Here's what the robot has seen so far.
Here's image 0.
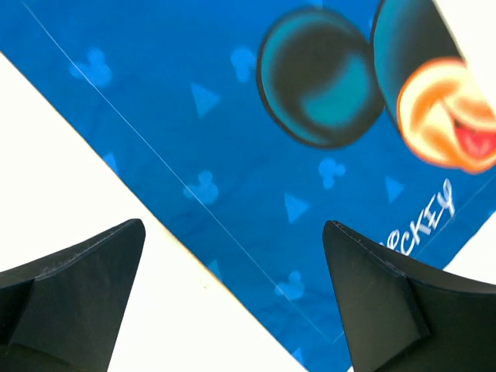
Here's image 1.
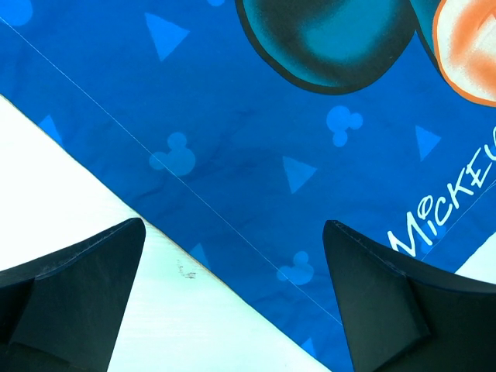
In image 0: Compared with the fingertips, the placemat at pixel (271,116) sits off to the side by 0.03 meters to the right.
